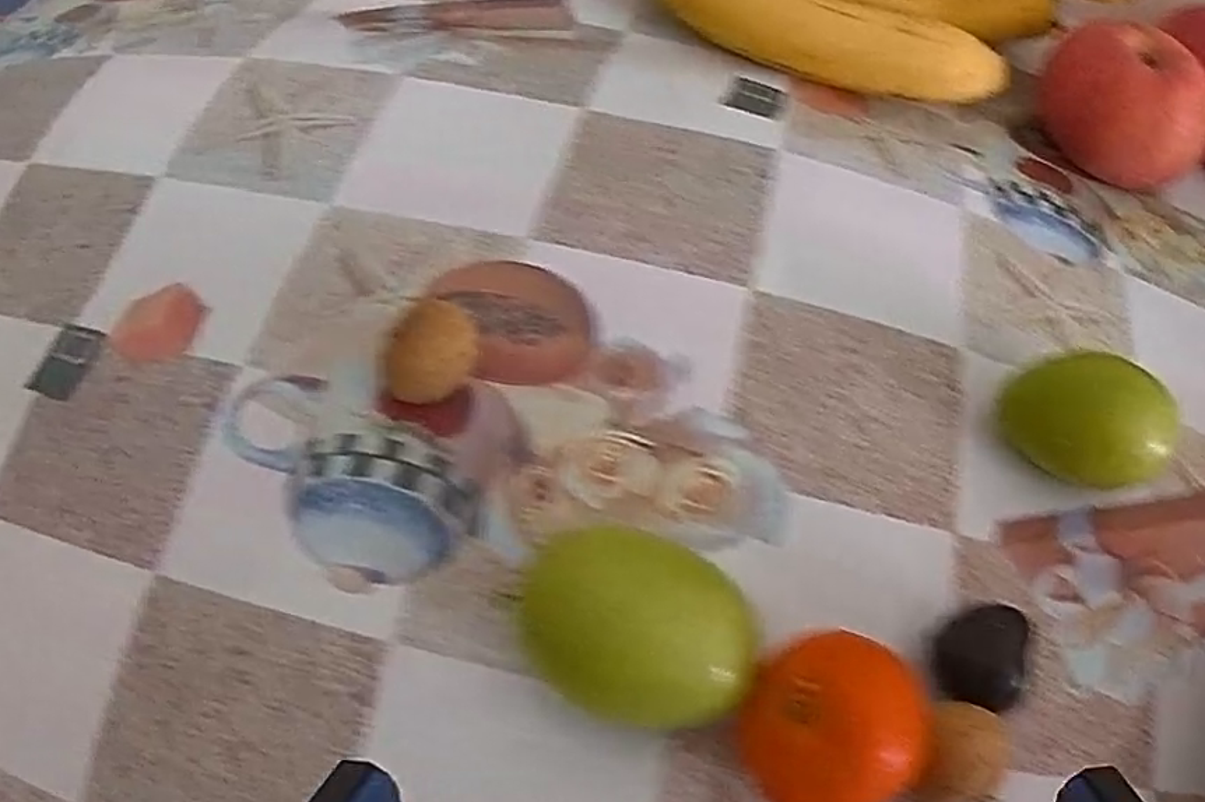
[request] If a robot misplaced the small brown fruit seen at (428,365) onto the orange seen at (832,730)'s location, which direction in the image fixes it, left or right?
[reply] Left.
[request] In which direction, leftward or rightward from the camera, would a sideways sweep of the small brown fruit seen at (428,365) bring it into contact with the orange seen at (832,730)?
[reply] Rightward.
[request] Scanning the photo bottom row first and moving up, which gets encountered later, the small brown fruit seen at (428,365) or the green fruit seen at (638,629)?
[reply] The small brown fruit.
